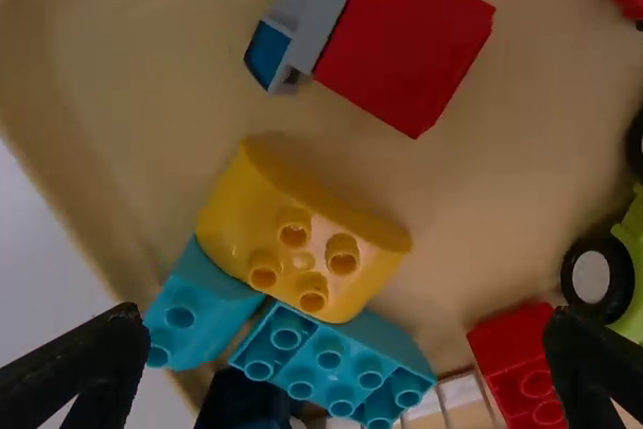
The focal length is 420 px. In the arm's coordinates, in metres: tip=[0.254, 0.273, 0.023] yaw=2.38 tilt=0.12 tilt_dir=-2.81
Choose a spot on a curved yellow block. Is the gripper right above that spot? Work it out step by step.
Curved yellow block: pixel (296, 244)
Going straight down, the gripper lands at: (338, 263)
Gap right in the image: about -0.013 m
Gap up in the image: about 0.006 m
Image right, in the arm's axes = (cos(yaw), sin(yaw)) = (cos(2.38), sin(2.38)) = (-0.724, 0.690)
Image up, in the arm's axes = (-sin(yaw), cos(yaw)) = (-0.690, -0.724)
Move = gap right * image right + gap up * image up = -0.013 * (-0.724, 0.690) + 0.006 * (-0.690, -0.724) = (0.005, -0.013) m
Goal = tip + move = (0.254, 0.273) + (0.005, -0.013) = (0.259, 0.260) m
Distance to move = sqrt(0.005^2 + (-0.013)^2) = 0.014 m
Lined up (within 0.02 m)? 0.014 < 0.02, so yes
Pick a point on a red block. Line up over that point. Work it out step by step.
Red block: pixel (405, 41)
Going straight down, the gripper lands at: (338, 263)
Gap right in the image: about 0.015 m
Gap up in the image: about 0.061 m
Image right, in the arm's axes = (cos(yaw), sin(yaw)) = (cos(2.38), sin(2.38)) = (-0.724, 0.690)
Image up, in the arm's axes = (-sin(yaw), cos(yaw)) = (-0.690, -0.724)
Move = gap right * image right + gap up * image up = 0.015 * (-0.724, 0.690) + 0.061 * (-0.690, -0.724) = (-0.053, -0.034) m
Goal = tip + move = (0.254, 0.273) + (-0.053, -0.034) = (0.201, 0.239) m
Distance to move = sqrt((-0.053)^2 + (-0.034)^2) = 0.063 m
Lined up to begin with (within 0.02 m)? 0.063 >= 0.02, so no
